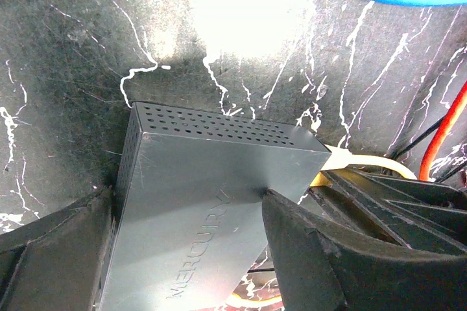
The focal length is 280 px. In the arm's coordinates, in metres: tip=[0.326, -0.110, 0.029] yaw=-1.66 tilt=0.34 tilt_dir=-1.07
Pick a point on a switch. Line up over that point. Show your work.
Switch: pixel (207, 162)
Where the gripper would land: (187, 191)
Offset right in the picture ≈ 0.006 m
Offset up in the picture ≈ 0.029 m
Picture right, in the arm's axes = (cos(yaw), sin(yaw)) = (cos(-1.66), sin(-1.66)) = (-0.089, -0.996)
Picture up, in the arm's axes = (-sin(yaw), cos(yaw)) = (0.996, -0.089)
Move = offset right × picture right + offset up × picture up = 0.006 × (-0.089, -0.996) + 0.029 × (0.996, -0.089) = (0.028, -0.009) m
Goal = tip + move = (0.326, -0.110) + (0.028, -0.009) = (0.354, -0.119) m
Length of the move = √(0.028² + (-0.009)²) = 0.029 m
Already lined up (within 0.02 m)? 0.029 ≥ 0.02, so no
